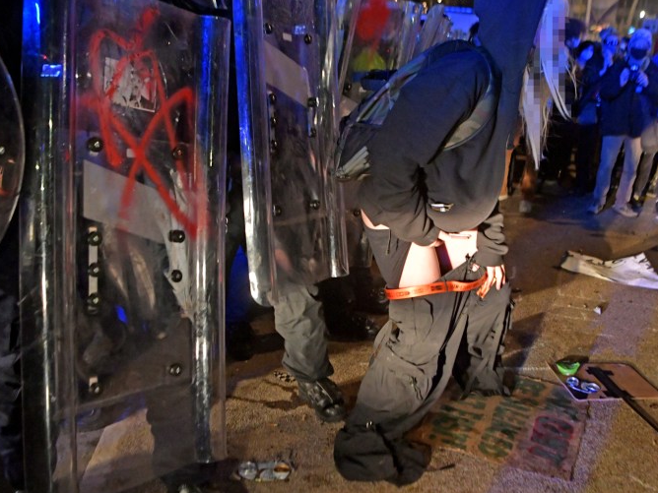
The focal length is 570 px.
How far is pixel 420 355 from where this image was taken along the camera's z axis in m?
2.38

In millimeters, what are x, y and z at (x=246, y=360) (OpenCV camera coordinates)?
(-465, 652, 3281)

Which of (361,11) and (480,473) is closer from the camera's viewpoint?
(480,473)

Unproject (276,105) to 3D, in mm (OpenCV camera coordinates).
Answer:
(-206, -557, 2259)

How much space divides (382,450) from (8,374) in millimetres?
1393

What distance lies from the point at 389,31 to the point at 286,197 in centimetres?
189

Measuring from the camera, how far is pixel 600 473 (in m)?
2.32

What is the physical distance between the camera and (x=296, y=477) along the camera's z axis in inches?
92.8

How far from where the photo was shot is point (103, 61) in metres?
1.63

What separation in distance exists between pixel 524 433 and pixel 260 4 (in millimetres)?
2165

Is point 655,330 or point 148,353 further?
point 655,330

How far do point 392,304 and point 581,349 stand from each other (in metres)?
1.65

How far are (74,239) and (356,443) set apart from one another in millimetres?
1354

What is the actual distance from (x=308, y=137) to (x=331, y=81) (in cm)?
31

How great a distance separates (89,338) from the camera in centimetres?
173

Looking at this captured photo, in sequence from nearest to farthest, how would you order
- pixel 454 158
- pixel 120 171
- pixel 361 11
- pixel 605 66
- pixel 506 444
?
1. pixel 120 171
2. pixel 454 158
3. pixel 506 444
4. pixel 361 11
5. pixel 605 66

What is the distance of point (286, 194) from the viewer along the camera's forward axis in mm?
2337

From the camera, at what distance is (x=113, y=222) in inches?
67.6

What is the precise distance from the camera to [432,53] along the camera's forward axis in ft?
6.69

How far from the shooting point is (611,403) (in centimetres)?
280

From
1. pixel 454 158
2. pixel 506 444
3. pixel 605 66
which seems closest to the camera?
pixel 454 158

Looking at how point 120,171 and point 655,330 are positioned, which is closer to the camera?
point 120,171

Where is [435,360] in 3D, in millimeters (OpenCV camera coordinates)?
(461, 490, 2415)
